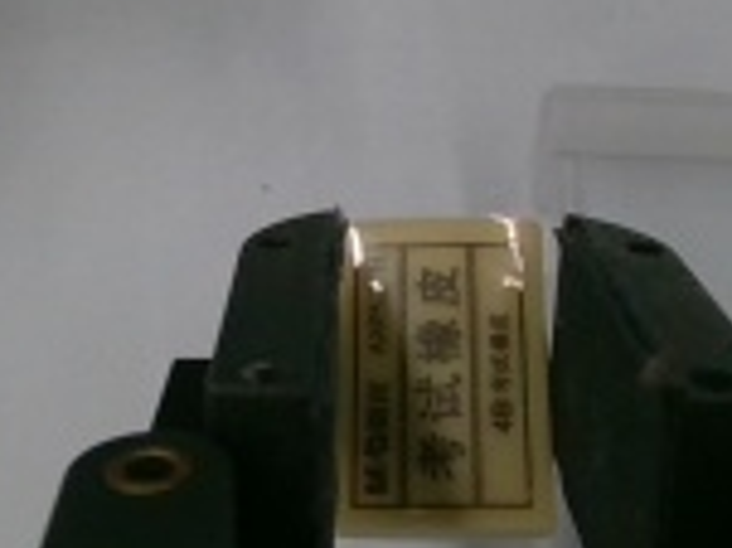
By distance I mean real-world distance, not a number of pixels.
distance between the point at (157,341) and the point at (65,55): 5.7 cm.
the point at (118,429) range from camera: 16.4 cm.
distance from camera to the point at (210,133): 18.1 cm.
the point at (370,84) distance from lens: 18.3 cm.
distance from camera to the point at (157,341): 16.9 cm.
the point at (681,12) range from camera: 18.6 cm.
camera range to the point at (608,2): 18.7 cm.
